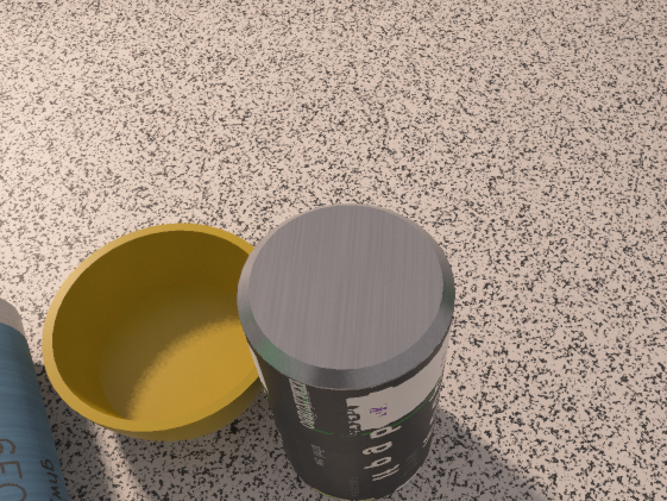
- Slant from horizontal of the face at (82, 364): 73 degrees
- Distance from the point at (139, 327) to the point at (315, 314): 0.161 m
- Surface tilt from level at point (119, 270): 77 degrees
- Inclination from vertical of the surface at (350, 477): 0 degrees
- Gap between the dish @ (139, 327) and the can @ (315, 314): 0.005 m
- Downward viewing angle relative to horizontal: 55 degrees
